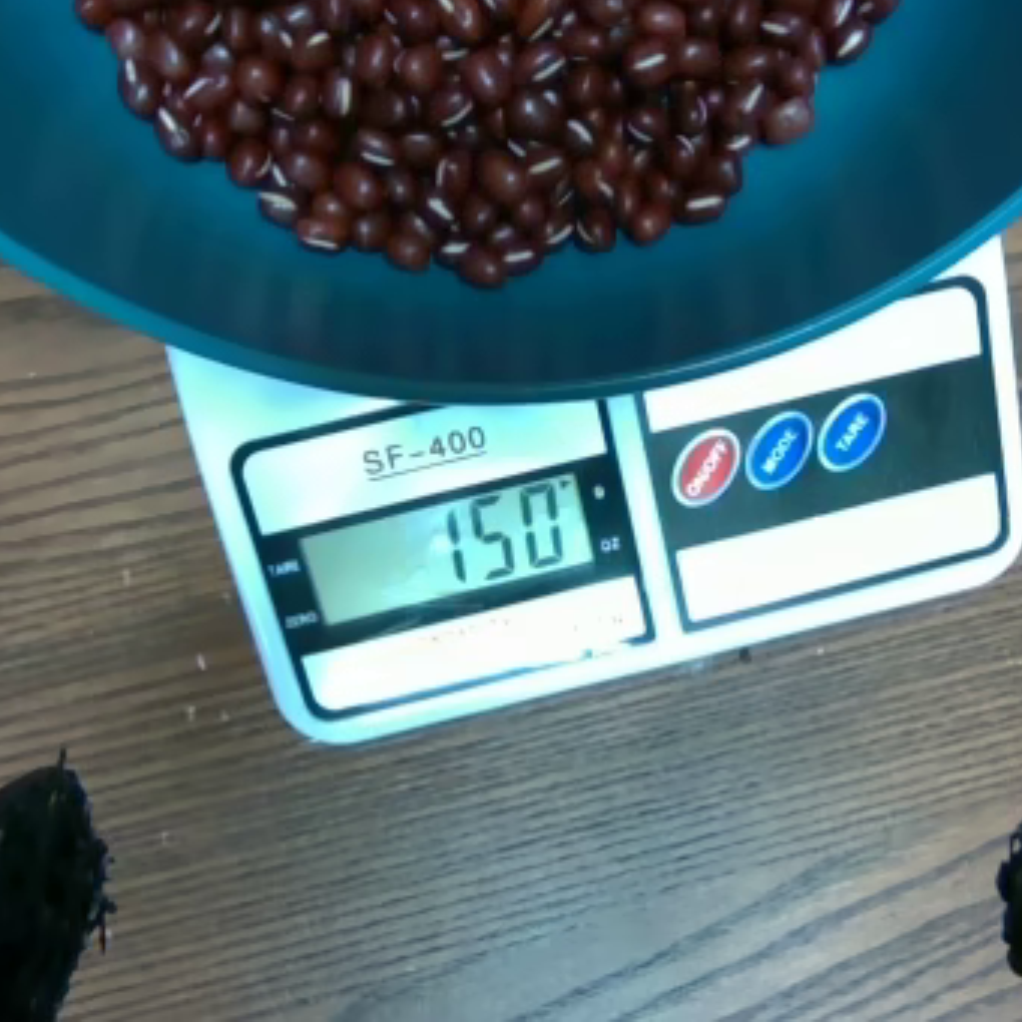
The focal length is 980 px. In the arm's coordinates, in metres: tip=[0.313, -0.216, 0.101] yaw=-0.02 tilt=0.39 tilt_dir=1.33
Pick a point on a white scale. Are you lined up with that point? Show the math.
White scale: at (497, 554)
Where the gripper would land: (530, 620)
Gap right in the image ≈ -0.006 m
Gap up in the image ≈ 0.014 m
Image right, in the arm's axes = (cos(yaw), sin(yaw)) = (cos(-0.02), sin(-0.02)) = (1.000, -0.020)
Image up, in the arm's axes = (-sin(yaw), cos(yaw)) = (0.020, 1.000)
Move = gap right × image right + gap up × image up = -0.006 × (1.000, -0.020) + 0.014 × (0.020, 1.000) = (-0.006, 0.014) m
Goal = tip + move = (0.313, -0.216) + (-0.006, 0.014) = (0.307, -0.202) m
Distance to move = √((-0.006)² + 0.014²) = 0.015 m
Lined up (within 0.02 m)? 0.015 < 0.02, so yes
